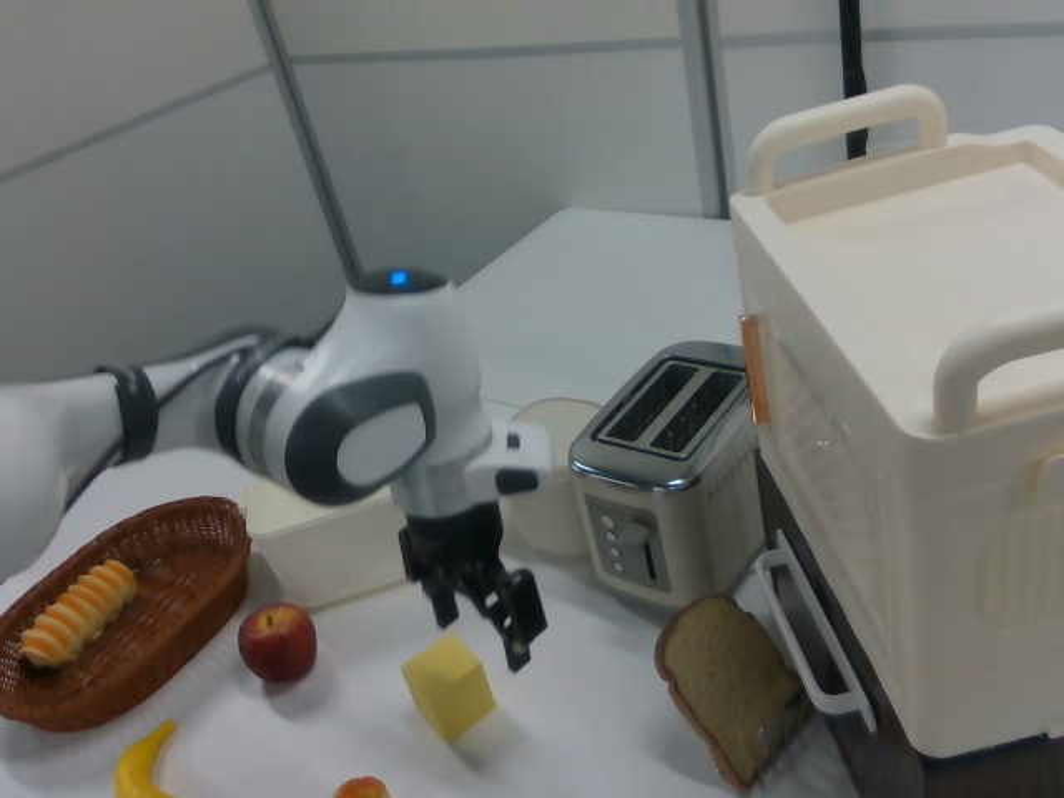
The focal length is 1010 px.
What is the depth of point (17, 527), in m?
0.513
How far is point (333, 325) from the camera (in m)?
0.685
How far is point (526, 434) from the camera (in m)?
0.783
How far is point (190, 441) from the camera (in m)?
0.716
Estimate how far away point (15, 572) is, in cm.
53.3
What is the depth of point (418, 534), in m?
0.785
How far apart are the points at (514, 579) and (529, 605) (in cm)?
2.7
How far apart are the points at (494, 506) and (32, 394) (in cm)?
34.7
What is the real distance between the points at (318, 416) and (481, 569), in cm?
22.2
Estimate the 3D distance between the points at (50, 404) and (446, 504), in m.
0.282
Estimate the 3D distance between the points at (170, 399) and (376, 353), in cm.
14.8
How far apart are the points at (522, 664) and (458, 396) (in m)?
0.253
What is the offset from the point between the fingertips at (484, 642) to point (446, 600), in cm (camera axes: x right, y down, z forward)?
-3.5, -3.3, 1.6
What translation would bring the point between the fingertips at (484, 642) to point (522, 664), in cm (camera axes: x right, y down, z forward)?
3.4, 0.7, -4.5
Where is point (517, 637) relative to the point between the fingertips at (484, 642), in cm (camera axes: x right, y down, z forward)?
3.0, -2.2, -7.5
